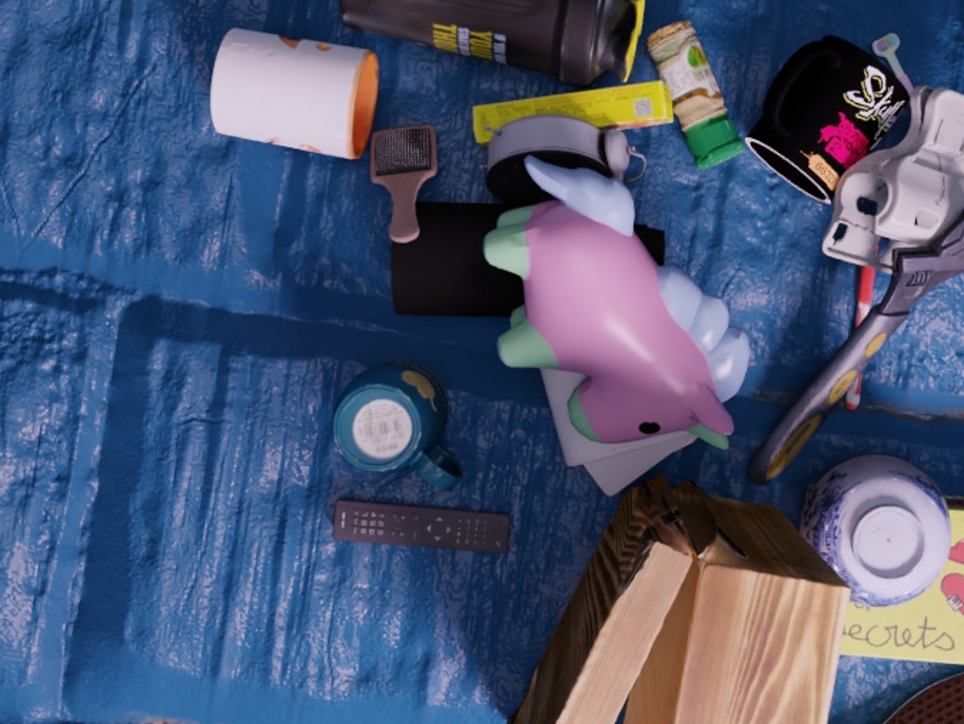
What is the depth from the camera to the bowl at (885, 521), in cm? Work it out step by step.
Edges: (876, 454), (876, 607)
Actual span across the line of sight ≈ 11.1 cm
Span in pixels = 607 − 454 = 153 px
Focal length ≈ 1310 px
Distance = focal length × actual span ÷ span in pixels = 1310 × 11.1 ÷ 153 = 95.0 cm
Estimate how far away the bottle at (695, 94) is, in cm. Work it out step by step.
Edges: (663, 26), (720, 163)
Actual span across the line of sight ≈ 11.5 cm
Span in pixels = √((720 − 663)² + (163 − 26)²) = 148 px
Distance = focal length × actual span ÷ span in pixels = 1310 × 11.5 ÷ 148 = 101.8 cm
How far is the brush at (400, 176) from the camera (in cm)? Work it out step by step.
Edges: (401, 126), (408, 243)
Actual span across the line of sight ≈ 8.6 cm
Span in pixels = √((408 − 401)² + (243 − 126)²) = 117 px
Distance = focal length × actual span ÷ span in pixels = 1310 × 8.6 ÷ 117 = 96.3 cm
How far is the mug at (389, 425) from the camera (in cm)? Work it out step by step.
Edges: (332, 421), (447, 421)
Actual span across the line of sight ≈ 8.6 cm
Span in pixels = 447 − 332 = 115 px
Distance = focal length × actual span ÷ span in pixels = 1310 × 8.6 ÷ 115 = 98.0 cm
